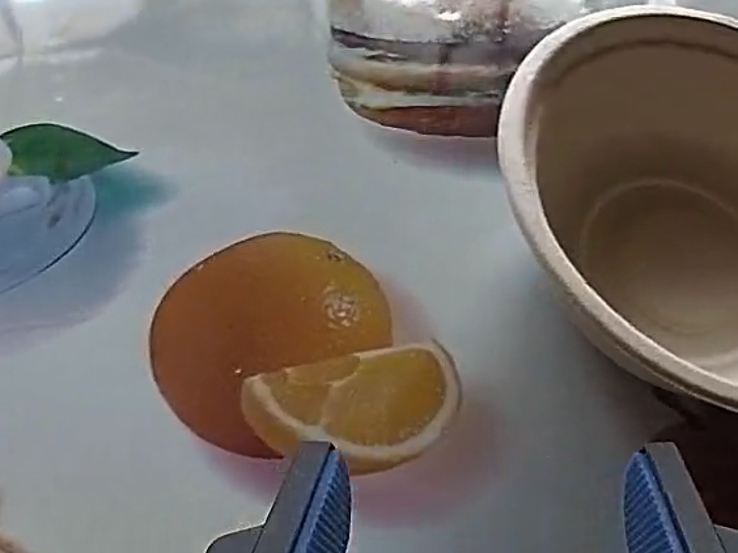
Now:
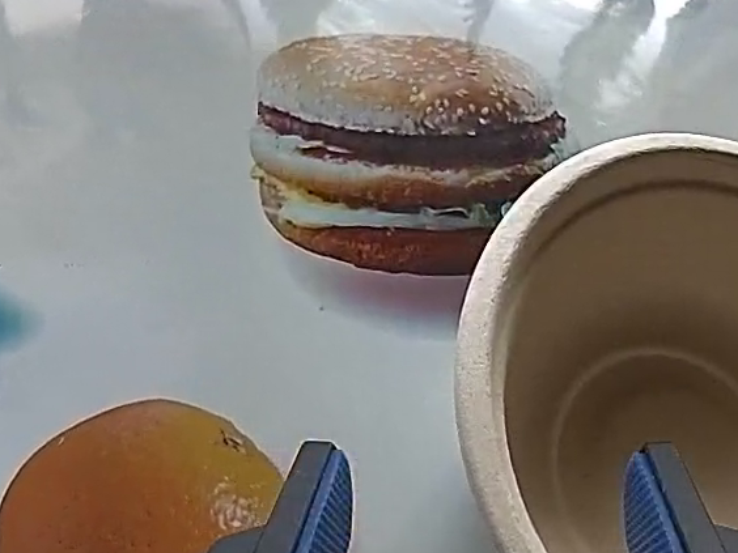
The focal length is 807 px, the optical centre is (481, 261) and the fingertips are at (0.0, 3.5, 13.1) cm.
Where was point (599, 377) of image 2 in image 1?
[612, 201]
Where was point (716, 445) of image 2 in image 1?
[715, 247]
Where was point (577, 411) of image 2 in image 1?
[600, 220]
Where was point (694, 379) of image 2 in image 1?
[691, 201]
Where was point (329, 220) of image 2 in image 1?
[394, 103]
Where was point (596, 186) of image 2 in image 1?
[582, 46]
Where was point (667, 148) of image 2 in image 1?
[639, 15]
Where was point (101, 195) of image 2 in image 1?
[214, 99]
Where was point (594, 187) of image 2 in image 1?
[581, 47]
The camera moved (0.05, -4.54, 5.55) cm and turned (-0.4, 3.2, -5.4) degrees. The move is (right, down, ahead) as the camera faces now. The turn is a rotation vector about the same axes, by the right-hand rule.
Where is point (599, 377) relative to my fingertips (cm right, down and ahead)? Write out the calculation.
Match in image 1: (612, 201)
Lens distortion: small
With the camera's turn undone = (612, 201) rotated by (0.4, -3.2, 5.4) degrees = (572, 206)
Disparity in y = 206 - 377 = -171 px
Pixels from centre = 206 - 261 = -55 px
Depth = (focal length × move down - pixels from centre × move ahead) / disparity = (807 × (-4.54) - (-55) × 5.55) / (-171) = (-3663.78 - (-305.25)) / (-171) = -3358.53 / (-171) = 19.6 cm
Right of the camera = (x - centre x) × depth / focal length = (599 - 481) × 19.6 / 807 = 2.9 cm
Down from the camera = (y - centre y) × depth / focal length = (377 - 261) × 19.6 / 807 = 2.8 cm
From the fingertips = (right, down, depth) - fingertips = (2.9, 2.8, 19.6) - (0.0, 3.5, 13.1) = (2.9, -0.7, 6.5) cm
Between the fingers? no
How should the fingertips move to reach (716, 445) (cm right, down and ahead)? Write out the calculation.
Match in image 1: (715, 247)
Lens distortion: small
With the camera's turn undone = (715, 247) rotated by (0.4, -3.2, 5.4) degrees = (667, 261)
Disparity in y = 261 - 445 = -184 px
Pixels from centre = 261 - 261 = 0 px
Depth = (focal length × move down - pixels from centre × move ahead) / disparity = (807 × (-4.54) - 0 × 5.55) / (-184) = (-3663.78 - 0) / (-184) = -3663.78 / (-184) = 19.9 cm
Right of the camera ≈ 6.1 cm
Down from the camera ≈ 4.8 cm
From the fingertips = (right, down, depth) - fingertips = (6.1, 4.8, 19.9) - (0.0, 3.5, 13.1) = (6.1, 1.3, 6.8) cm
Between the fingers? no
